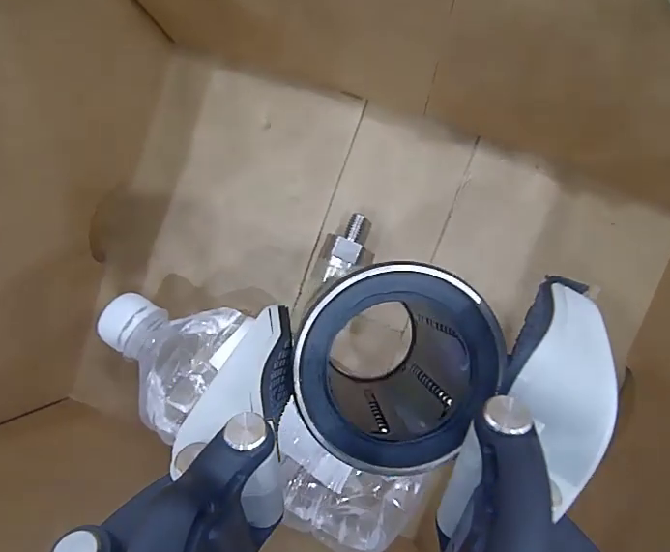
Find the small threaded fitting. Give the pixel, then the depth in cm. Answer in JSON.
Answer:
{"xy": [336, 245], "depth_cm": 23.8}

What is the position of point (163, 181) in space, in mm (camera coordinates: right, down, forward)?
(-101, -51, 268)

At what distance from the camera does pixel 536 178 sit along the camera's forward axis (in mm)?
245

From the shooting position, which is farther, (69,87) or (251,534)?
(69,87)

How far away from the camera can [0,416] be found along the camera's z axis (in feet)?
0.724

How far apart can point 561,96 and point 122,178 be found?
0.730 feet

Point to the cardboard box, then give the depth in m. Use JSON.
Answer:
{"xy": [6, 87], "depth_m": 0.166}

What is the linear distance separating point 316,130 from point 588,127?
13.3 cm

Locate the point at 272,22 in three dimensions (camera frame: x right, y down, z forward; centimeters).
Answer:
(-2.8, -10.6, 19.7)

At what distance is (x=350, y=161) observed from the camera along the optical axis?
10.07 inches

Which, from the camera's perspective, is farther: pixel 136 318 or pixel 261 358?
pixel 136 318

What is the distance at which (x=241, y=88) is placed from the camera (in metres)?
0.261

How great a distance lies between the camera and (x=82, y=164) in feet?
0.729

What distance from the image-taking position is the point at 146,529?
0.070m

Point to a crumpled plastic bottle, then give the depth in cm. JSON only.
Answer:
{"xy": [167, 365], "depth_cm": 22.3}

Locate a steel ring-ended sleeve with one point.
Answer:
(393,406)

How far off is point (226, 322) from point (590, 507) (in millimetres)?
201

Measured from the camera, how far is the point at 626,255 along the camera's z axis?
24.2 centimetres

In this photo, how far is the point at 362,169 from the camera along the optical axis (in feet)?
0.837

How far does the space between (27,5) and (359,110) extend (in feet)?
0.510

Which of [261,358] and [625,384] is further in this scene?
[625,384]
